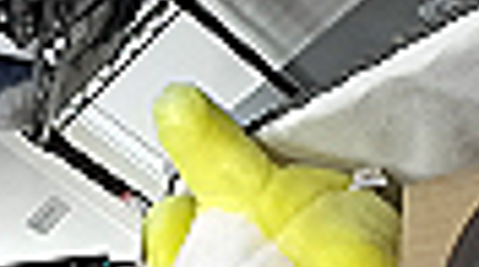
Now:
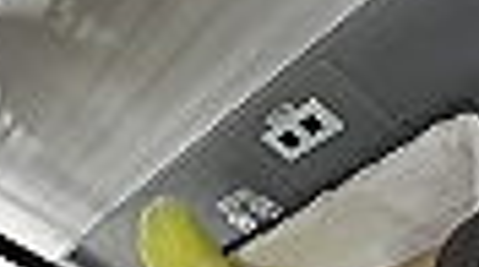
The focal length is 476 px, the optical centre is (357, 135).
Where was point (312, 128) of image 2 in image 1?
out of view
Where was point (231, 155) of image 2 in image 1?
out of view
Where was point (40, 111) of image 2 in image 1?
out of view
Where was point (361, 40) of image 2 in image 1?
out of view
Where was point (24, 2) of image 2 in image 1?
out of view
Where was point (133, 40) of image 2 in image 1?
out of view
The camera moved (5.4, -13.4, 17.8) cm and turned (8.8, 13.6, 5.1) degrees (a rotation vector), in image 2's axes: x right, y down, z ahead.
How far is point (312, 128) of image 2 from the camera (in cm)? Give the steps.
Same point in image 1: out of view, so can't triangulate
Depth ≈ 36.6 cm
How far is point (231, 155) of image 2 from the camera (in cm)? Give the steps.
Same point in image 1: out of view, so can't triangulate
Depth ≈ 41.0 cm
